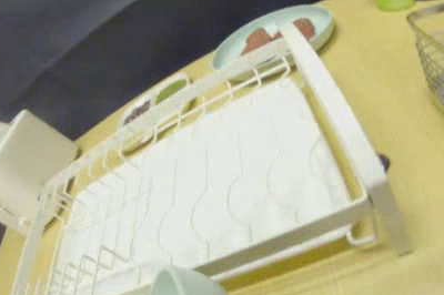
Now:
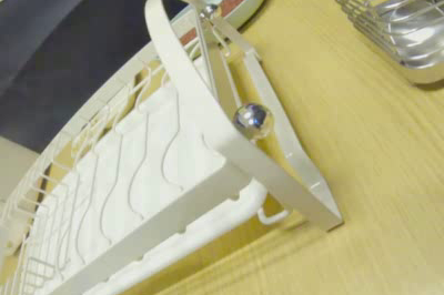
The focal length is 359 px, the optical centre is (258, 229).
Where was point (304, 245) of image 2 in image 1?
[378, 265]
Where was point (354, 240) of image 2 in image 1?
[422, 266]
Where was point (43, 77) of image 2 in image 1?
[86, 65]
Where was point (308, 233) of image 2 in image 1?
[382, 255]
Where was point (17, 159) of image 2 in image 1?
[53, 142]
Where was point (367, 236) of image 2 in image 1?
[430, 265]
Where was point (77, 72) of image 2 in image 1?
[120, 67]
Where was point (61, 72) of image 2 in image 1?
[105, 64]
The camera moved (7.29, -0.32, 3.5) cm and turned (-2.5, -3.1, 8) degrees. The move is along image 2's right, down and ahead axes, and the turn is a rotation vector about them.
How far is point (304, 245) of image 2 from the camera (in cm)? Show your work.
Match in image 1: (378, 265)
Lens distortion: too large to triangulate
Depth ≈ 20.0 cm
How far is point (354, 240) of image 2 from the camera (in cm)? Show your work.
Match in image 1: (422, 266)
Lens distortion: too large to triangulate
Depth ≈ 18.3 cm
